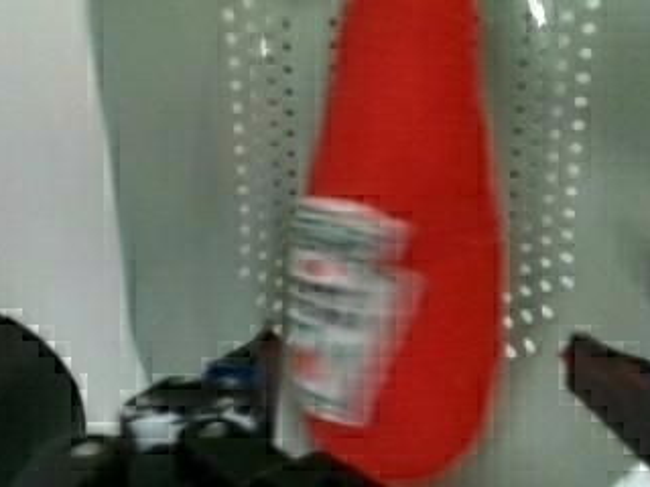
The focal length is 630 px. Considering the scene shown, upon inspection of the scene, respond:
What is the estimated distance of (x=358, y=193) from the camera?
0.209 metres

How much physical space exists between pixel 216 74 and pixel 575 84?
0.126 meters

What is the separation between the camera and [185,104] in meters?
0.235

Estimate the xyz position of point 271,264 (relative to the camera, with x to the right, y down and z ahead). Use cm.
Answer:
(-2.1, 0.8, 24.6)

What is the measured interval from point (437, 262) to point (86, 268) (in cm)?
14.0

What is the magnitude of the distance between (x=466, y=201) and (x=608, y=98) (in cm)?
5.9

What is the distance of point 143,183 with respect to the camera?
0.243 m

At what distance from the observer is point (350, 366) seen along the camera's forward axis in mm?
222

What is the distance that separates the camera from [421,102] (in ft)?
0.664

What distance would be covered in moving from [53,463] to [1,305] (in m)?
0.187

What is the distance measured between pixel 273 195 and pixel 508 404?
0.121 m

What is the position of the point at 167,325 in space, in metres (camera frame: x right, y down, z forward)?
(-0.064, 0.034, 0.255)

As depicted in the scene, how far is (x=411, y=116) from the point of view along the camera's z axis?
0.665 feet

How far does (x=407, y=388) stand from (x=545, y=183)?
0.087 m

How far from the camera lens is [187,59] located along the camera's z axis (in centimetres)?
23.1

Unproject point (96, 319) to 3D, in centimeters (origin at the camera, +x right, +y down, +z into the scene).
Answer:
(-9.4, 3.1, 25.5)

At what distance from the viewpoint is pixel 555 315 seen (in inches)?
9.25

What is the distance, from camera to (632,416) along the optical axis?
14.8 centimetres
